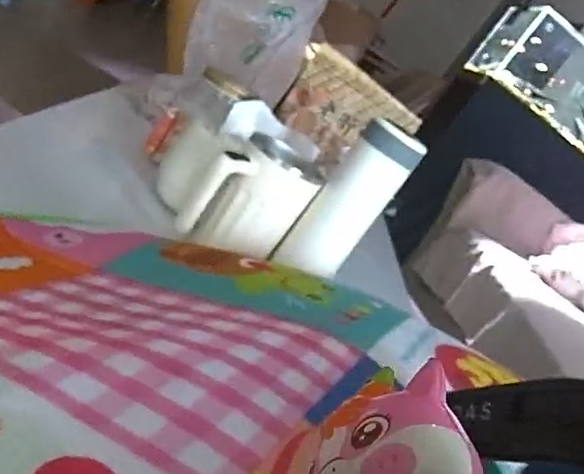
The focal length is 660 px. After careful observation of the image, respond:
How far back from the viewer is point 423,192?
2.319 m

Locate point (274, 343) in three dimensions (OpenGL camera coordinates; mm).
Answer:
(-10, -55, -344)

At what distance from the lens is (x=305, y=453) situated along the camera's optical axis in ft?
0.840

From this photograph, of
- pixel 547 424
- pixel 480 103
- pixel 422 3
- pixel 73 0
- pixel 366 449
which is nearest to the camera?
pixel 366 449

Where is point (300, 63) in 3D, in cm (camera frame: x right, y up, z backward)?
(0.7, 23.9, -88.2)

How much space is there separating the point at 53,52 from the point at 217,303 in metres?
2.503

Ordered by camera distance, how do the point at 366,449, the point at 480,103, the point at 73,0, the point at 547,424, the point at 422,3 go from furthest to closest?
the point at 422,3, the point at 73,0, the point at 480,103, the point at 547,424, the point at 366,449

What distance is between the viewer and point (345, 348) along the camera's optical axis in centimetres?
37.6

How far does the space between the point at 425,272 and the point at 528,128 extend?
2.301ft

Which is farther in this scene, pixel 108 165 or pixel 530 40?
pixel 530 40

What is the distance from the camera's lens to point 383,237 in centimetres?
129.4

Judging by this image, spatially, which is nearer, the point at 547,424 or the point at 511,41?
the point at 547,424

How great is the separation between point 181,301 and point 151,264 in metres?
0.068

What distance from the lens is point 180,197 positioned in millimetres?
651

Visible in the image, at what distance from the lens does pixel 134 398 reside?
0.244m

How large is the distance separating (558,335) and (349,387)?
3.939ft

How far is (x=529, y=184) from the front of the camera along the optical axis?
2170 millimetres

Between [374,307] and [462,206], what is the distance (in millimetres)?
1655

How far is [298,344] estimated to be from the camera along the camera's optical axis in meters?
0.351

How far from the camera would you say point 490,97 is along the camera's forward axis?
2.236 metres

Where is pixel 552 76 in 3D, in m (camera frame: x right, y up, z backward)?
(0.970, 0.643, -2.329)

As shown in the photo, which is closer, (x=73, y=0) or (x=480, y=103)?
(x=480, y=103)

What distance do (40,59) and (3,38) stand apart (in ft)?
0.606
